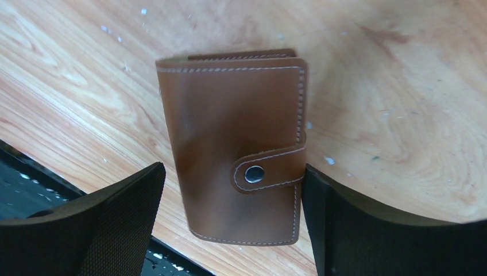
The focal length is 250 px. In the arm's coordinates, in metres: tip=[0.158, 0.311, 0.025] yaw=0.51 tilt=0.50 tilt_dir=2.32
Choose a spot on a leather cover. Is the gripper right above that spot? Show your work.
Leather cover: pixel (234, 94)
Where the gripper would land: (231, 169)
Gap right in the picture ≈ 0.005 m
Gap up in the picture ≈ 0.050 m
Picture right, in the arm's axes = (cos(yaw), sin(yaw)) = (cos(0.51), sin(0.51)) = (0.873, 0.488)
Picture up, in the arm's axes = (-sin(yaw), cos(yaw)) = (-0.488, 0.873)
Move = gap right × picture right + gap up × picture up = 0.005 × (0.873, 0.488) + 0.050 × (-0.488, 0.873) = (-0.020, 0.046) m
New position = tip + move = (0.158, 0.311) + (-0.020, 0.046) = (0.138, 0.357) m
Length of the move = √((-0.020)² + 0.046²) = 0.050 m
Lined up (within 0.02 m)? 0.050 ≥ 0.02, so no
